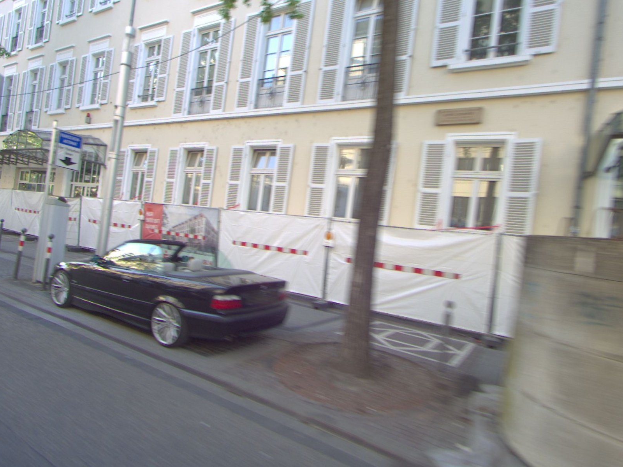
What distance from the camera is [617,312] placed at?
2.61m

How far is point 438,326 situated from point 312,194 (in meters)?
4.46

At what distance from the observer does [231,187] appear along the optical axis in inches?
457

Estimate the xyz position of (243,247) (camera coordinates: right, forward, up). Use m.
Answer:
(-1.79, 10.10, -0.36)

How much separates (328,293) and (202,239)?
4334 mm

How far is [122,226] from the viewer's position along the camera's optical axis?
42.8 ft

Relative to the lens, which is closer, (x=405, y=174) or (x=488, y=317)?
(x=488, y=317)

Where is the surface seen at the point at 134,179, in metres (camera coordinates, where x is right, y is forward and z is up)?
(-6.75, 14.76, 1.98)

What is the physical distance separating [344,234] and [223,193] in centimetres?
505

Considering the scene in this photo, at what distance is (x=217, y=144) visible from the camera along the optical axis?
40.0 feet

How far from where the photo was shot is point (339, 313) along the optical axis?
8370 millimetres

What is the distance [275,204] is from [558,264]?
8309 mm

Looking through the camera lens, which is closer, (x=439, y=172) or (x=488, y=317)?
(x=488, y=317)

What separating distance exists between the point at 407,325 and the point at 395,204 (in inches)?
106

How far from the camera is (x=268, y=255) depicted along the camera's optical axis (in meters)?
9.66

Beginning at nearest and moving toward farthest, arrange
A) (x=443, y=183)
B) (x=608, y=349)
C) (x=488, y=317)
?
(x=608, y=349), (x=488, y=317), (x=443, y=183)

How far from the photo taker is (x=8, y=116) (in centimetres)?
2068

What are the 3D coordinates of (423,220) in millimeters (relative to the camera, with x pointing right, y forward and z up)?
(2476, 8513, 275)

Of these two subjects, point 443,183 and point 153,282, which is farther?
point 443,183

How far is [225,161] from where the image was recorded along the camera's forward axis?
11.9m

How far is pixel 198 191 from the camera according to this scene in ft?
42.1

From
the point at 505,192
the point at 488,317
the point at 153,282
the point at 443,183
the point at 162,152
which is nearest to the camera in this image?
the point at 153,282

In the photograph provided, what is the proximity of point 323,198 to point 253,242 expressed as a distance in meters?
2.12
